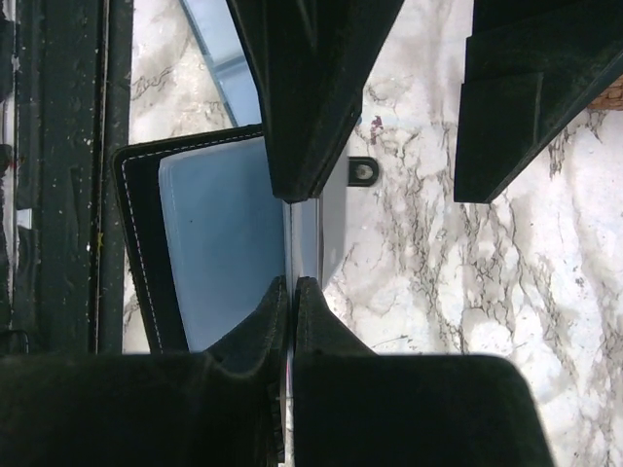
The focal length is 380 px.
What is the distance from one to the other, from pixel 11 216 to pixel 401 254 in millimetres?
333

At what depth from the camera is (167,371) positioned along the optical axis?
0.108ft

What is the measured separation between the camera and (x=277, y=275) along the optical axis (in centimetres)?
15.2

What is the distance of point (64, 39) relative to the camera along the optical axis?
1.006 feet

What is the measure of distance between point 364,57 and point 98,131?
312mm

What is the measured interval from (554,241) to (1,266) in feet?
1.60

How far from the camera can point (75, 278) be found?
0.32 meters

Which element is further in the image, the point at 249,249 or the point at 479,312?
the point at 479,312

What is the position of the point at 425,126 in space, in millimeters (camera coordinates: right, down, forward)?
(98, -97, 336)

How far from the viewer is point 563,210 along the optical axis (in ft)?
1.16

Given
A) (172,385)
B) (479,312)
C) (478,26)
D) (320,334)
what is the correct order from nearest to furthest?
(172,385) < (320,334) < (478,26) < (479,312)

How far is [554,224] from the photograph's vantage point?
35.3 centimetres

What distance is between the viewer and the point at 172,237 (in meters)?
0.13

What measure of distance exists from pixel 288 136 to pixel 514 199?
31.9 centimetres

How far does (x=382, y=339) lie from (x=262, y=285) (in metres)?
0.23

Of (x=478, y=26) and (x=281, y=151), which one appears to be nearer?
(x=281, y=151)

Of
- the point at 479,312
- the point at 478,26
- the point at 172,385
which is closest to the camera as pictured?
the point at 172,385

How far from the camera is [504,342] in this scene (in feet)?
1.18

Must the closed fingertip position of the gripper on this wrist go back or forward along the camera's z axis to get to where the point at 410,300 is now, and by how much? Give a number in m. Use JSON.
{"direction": "forward", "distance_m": 0.199}

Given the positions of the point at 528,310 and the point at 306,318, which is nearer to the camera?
the point at 306,318

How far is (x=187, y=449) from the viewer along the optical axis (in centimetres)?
3.4

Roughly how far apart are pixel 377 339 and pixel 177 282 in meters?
0.25

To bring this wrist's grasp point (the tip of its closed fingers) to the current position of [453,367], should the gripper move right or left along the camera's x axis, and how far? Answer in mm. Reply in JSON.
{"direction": "right", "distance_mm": 18}

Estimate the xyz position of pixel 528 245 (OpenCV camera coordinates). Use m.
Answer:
(0.199, 0.009, 0.353)

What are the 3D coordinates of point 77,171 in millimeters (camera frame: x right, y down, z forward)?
(-199, -54, 316)

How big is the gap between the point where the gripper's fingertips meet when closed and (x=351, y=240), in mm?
194

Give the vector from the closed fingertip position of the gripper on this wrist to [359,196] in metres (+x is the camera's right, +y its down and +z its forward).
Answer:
(0.045, -0.055, 0.187)
